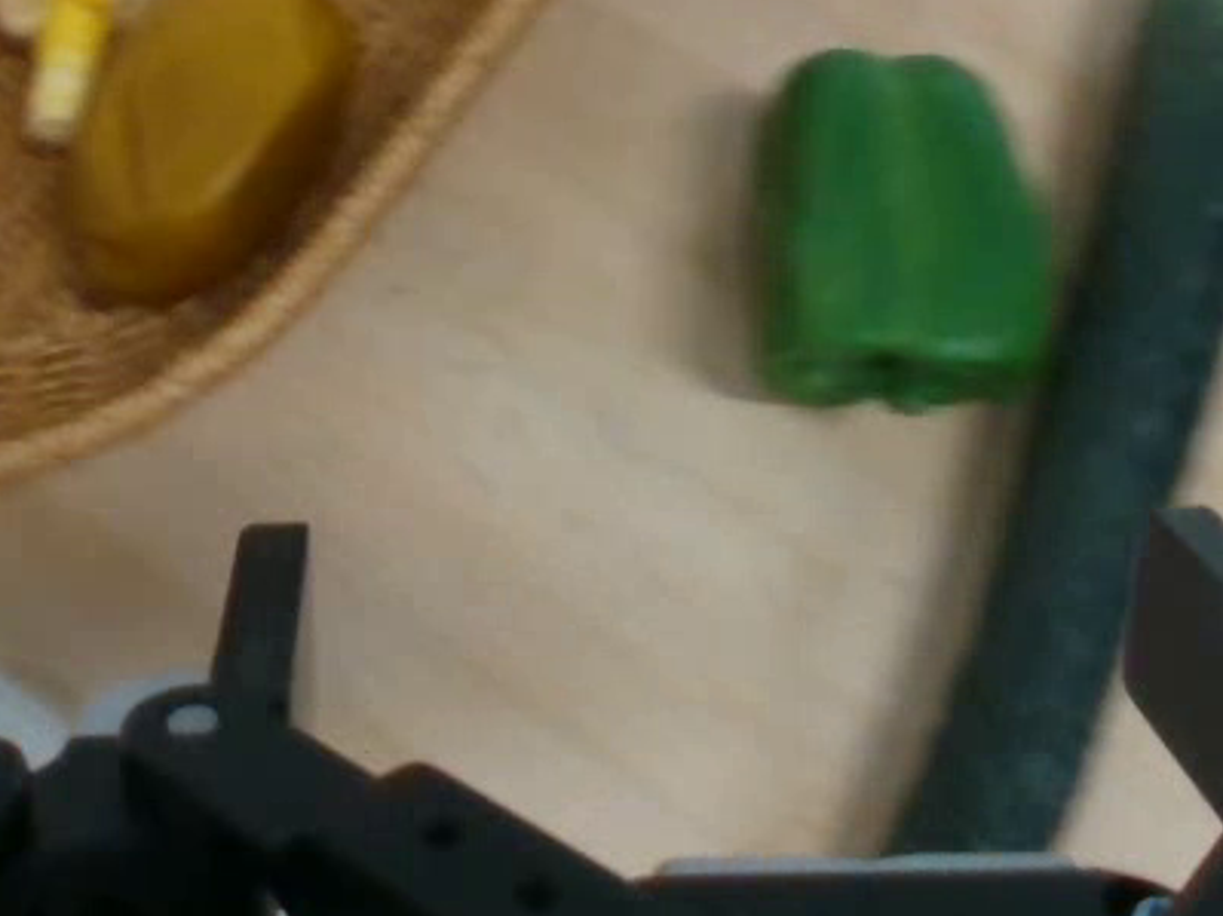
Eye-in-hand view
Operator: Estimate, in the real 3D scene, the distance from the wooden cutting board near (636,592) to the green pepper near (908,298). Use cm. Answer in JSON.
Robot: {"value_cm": 10}
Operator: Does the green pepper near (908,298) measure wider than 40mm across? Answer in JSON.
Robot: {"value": true}
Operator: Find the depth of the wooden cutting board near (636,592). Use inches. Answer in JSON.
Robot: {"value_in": 18}
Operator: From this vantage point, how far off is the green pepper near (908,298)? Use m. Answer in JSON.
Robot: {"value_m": 0.41}
